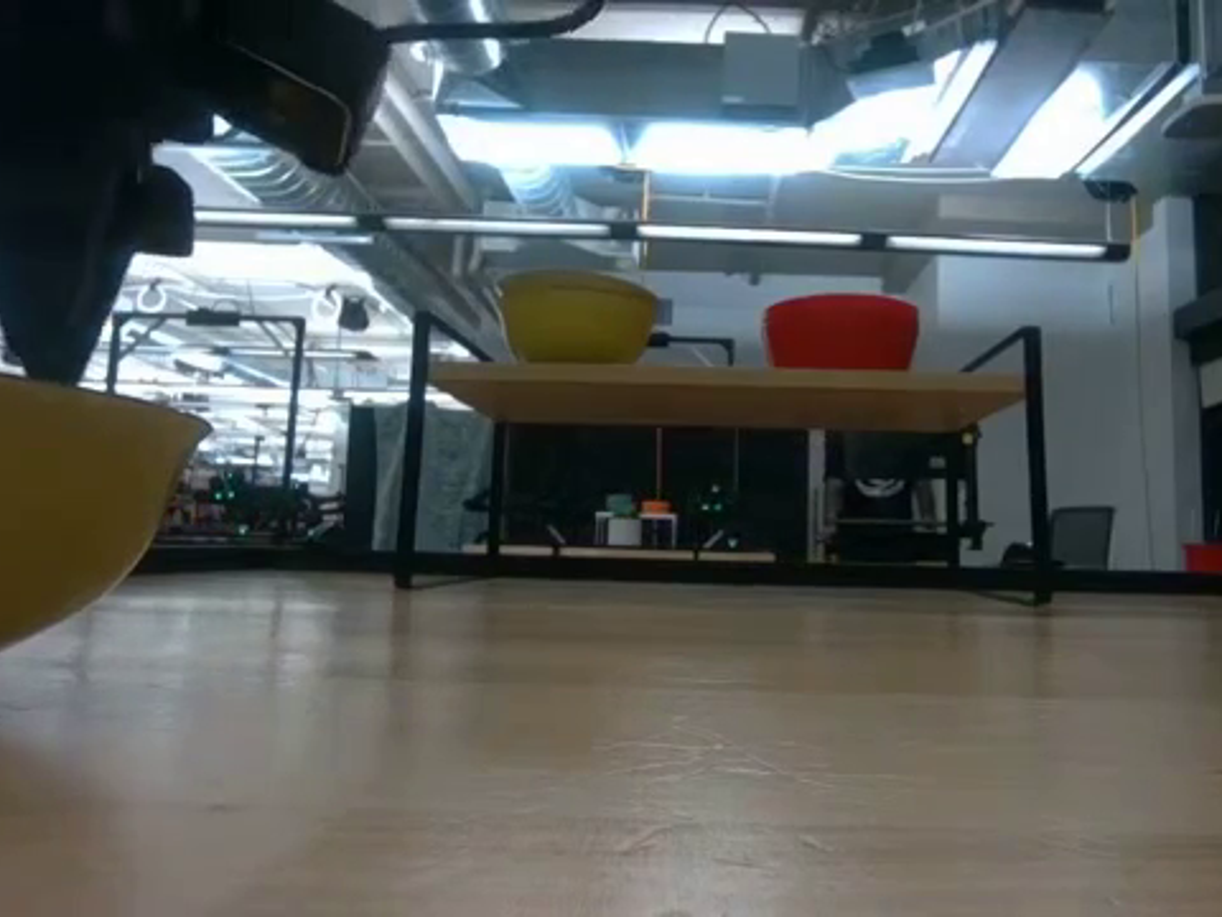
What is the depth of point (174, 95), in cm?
21.8
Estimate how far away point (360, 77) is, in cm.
26.3
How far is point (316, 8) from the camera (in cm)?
25.8
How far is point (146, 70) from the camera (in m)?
0.207
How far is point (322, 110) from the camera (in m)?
0.267
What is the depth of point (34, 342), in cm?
21.0
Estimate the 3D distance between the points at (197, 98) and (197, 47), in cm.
2.9
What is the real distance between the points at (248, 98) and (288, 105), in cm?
1.4
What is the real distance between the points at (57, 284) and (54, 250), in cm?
0.8
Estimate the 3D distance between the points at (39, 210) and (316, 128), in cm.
9.1
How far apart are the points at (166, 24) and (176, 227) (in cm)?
7.2
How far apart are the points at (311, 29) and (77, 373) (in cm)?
12.4
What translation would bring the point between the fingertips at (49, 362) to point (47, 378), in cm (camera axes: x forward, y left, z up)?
0.9, 0.8, -0.3
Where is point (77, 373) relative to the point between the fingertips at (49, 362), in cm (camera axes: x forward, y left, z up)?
1.3, 0.3, -0.1
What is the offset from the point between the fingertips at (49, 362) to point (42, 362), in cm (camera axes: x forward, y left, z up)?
1.0, 1.0, 0.1
